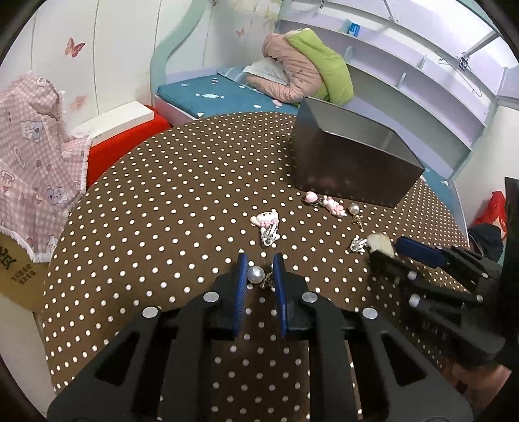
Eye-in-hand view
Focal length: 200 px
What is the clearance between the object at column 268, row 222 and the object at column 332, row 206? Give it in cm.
3

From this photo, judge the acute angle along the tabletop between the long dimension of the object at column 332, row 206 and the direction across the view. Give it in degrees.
18

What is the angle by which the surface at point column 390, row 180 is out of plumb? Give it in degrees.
1

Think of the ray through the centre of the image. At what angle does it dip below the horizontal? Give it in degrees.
49

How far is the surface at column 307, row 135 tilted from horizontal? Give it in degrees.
88

